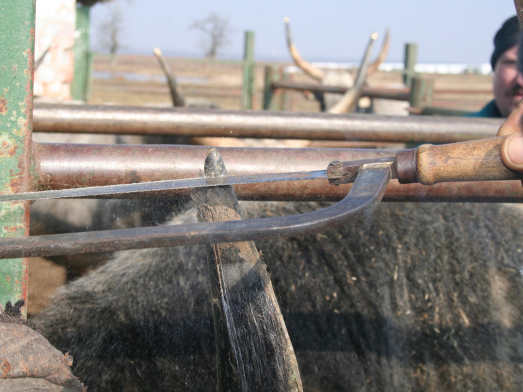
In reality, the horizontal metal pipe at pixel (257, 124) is 6 cm wide.
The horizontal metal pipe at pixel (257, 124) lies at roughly 203 cm from the camera.
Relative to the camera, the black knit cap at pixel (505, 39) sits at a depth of 231 cm.
